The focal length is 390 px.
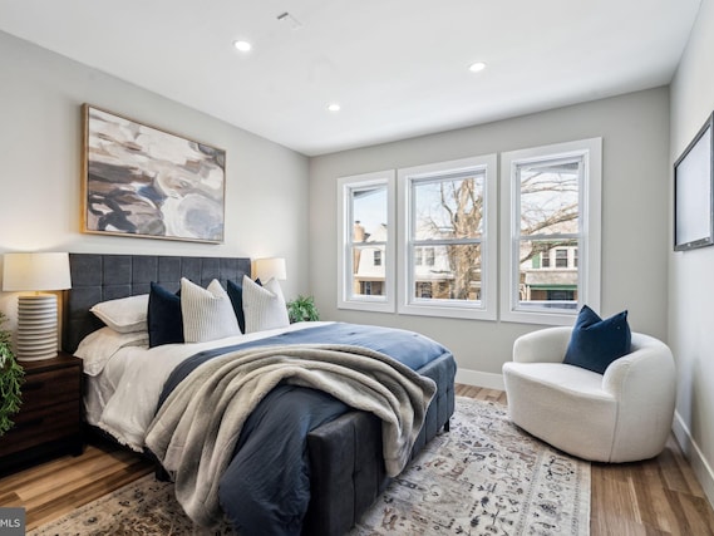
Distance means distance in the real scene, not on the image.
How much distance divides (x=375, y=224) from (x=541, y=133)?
196 cm

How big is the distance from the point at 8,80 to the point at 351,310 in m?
3.66

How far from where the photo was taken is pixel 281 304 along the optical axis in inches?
131

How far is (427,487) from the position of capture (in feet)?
7.01

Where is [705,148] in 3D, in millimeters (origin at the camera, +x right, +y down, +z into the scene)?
(1859, -637, 2178)

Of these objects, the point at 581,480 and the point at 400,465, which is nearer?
the point at 400,465

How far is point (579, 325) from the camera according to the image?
296cm

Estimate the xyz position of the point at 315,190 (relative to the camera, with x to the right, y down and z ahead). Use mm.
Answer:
(-549, -1016, 5094)

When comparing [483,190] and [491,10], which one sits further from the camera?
[483,190]

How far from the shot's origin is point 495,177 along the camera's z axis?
3924 millimetres

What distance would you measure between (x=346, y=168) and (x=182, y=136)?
2.01 metres

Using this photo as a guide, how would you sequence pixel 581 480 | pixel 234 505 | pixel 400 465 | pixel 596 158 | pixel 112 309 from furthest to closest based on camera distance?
pixel 596 158 → pixel 112 309 → pixel 581 480 → pixel 400 465 → pixel 234 505

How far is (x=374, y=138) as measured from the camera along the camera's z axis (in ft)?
14.6

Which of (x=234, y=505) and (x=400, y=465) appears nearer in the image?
(x=234, y=505)

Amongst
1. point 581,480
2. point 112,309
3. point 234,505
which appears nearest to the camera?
point 234,505

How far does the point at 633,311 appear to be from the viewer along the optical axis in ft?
11.1

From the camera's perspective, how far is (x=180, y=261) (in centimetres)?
337

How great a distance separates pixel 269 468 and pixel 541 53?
303 centimetres

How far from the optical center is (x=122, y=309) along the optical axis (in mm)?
2680

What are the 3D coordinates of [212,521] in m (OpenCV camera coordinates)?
(-0.62, 1.08, 1.64)

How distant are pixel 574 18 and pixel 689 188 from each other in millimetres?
1269

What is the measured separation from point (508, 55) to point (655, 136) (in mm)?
1515

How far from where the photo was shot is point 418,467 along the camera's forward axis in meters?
2.34
